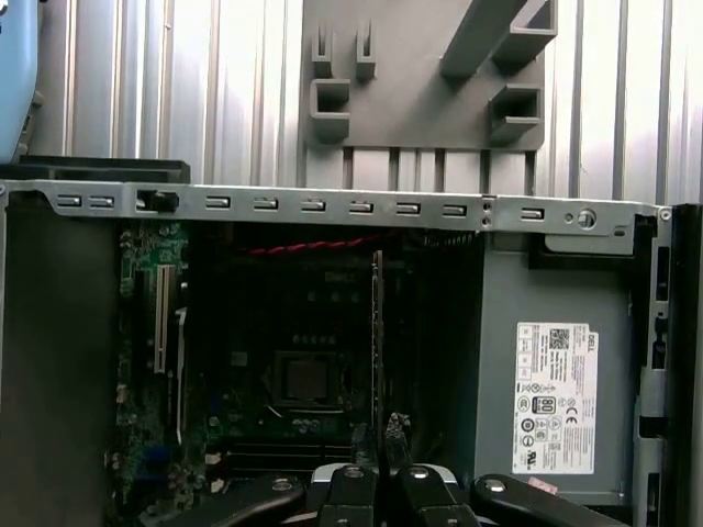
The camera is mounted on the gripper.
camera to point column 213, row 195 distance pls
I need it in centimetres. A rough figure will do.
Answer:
20 centimetres.
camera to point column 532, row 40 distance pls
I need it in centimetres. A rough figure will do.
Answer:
34 centimetres.
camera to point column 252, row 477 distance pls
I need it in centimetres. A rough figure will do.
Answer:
35 centimetres.
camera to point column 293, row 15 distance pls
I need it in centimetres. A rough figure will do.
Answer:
37 centimetres.
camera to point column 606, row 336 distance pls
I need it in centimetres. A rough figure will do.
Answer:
22 centimetres.
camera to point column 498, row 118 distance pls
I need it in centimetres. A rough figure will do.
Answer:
36 centimetres.
